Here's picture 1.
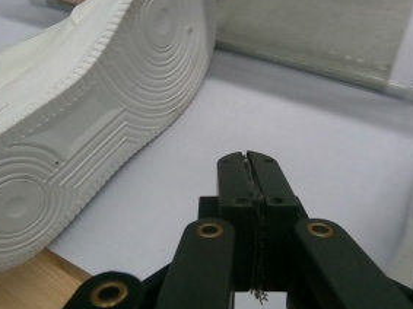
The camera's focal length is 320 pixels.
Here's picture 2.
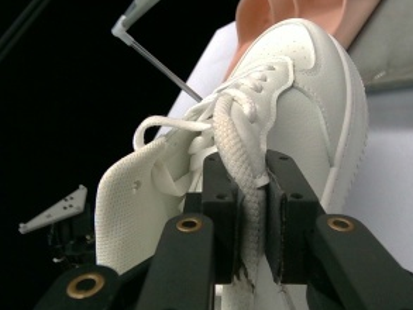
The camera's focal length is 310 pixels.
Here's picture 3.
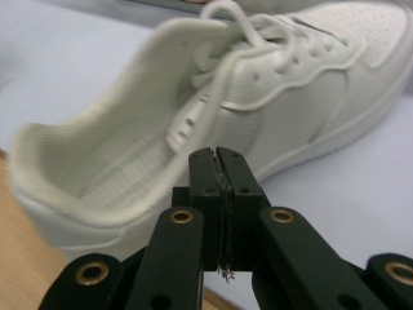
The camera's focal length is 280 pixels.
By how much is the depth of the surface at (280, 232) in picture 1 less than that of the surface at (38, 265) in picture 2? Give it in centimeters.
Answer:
104.3 centimeters.
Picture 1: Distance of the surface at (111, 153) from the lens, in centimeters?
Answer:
Approximately 22.5 centimeters.
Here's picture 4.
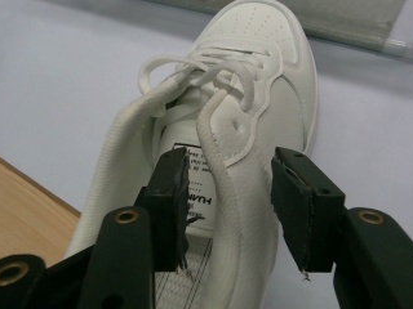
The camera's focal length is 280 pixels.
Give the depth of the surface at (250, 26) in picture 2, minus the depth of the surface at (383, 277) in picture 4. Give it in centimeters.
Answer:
42.3 centimeters.
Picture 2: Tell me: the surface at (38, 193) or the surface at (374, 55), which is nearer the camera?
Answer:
The surface at (374, 55).
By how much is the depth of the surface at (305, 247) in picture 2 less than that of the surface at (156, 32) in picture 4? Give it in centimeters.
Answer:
23.9 centimeters.
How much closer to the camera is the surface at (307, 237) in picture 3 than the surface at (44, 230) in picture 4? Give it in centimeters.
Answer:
16.7 centimeters.
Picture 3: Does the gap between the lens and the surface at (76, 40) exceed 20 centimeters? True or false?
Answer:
True.
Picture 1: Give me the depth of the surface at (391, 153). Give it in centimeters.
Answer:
Approximately 23.2 centimeters.
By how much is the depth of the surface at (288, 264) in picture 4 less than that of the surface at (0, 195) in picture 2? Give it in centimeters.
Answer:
86.4 centimeters.
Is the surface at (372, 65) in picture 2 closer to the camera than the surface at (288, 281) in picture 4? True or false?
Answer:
False.
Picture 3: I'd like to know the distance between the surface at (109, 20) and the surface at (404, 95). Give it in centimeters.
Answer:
Approximately 32.7 centimeters.
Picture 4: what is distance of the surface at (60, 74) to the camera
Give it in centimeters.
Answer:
Approximately 31.5 centimeters.
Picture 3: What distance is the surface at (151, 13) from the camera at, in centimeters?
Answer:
Approximately 34.1 centimeters.
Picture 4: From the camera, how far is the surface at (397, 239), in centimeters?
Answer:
Approximately 6.2 centimeters.
